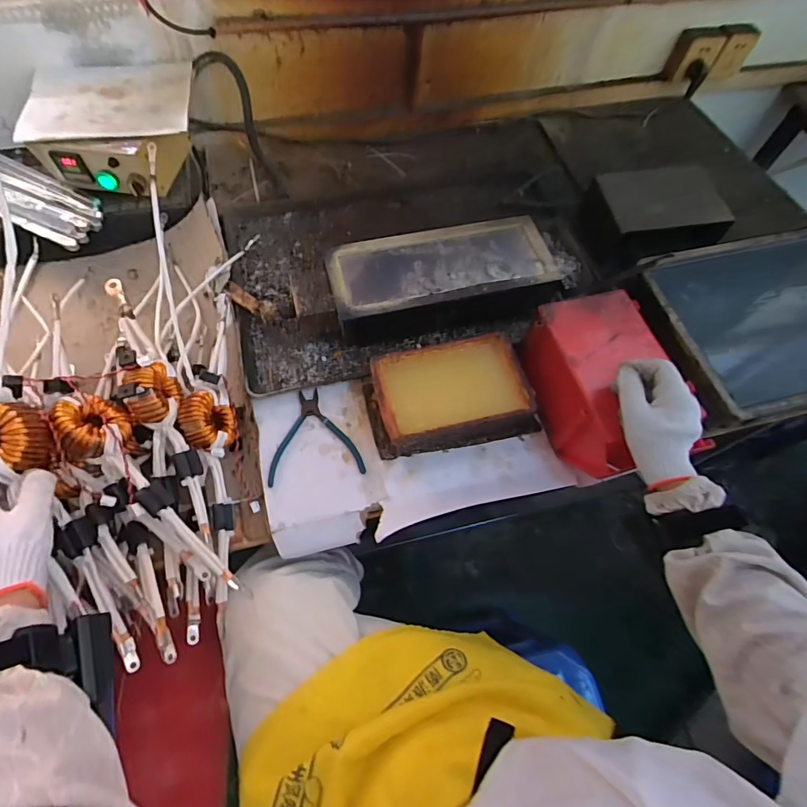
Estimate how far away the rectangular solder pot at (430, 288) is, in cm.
69.3
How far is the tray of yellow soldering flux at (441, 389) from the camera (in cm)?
61.2
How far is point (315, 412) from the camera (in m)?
0.605
